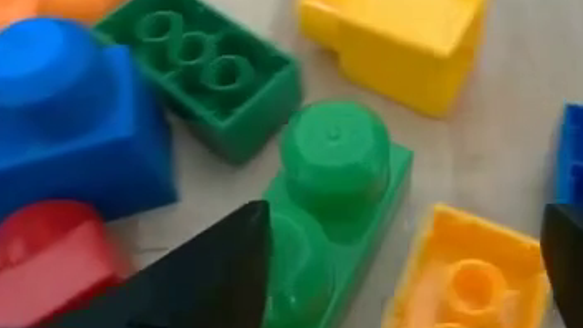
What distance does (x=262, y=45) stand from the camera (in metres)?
0.160

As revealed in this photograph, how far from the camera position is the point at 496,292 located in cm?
11.4

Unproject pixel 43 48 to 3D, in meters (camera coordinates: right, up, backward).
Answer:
(-0.053, 0.025, -0.123)

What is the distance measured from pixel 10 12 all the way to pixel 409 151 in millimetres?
126

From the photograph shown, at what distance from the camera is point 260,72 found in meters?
0.165

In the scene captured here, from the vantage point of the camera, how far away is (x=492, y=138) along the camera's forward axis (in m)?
0.160

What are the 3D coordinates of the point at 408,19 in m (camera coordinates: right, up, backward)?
(0.034, 0.042, -0.150)

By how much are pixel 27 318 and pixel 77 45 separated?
0.059 m

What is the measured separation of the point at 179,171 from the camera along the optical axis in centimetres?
17.1

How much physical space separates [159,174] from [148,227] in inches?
0.75

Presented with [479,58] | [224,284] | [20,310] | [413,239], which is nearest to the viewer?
[224,284]

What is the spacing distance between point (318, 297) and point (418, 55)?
2.84 inches

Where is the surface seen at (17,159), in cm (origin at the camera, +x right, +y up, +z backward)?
(-6.2, 0.1, -13.2)

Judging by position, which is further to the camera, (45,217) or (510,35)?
(510,35)

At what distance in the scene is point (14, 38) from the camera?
0.411ft

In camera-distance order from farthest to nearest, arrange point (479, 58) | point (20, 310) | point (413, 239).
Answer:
point (479, 58) > point (413, 239) > point (20, 310)

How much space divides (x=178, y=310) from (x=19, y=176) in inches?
3.38

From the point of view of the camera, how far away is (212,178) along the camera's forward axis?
0.168 meters

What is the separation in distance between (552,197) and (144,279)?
11.9cm

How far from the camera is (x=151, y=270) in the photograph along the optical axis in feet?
0.256

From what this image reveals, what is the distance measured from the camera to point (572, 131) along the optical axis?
0.440ft

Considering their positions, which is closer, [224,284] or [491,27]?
[224,284]

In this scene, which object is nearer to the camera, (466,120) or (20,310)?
(20,310)
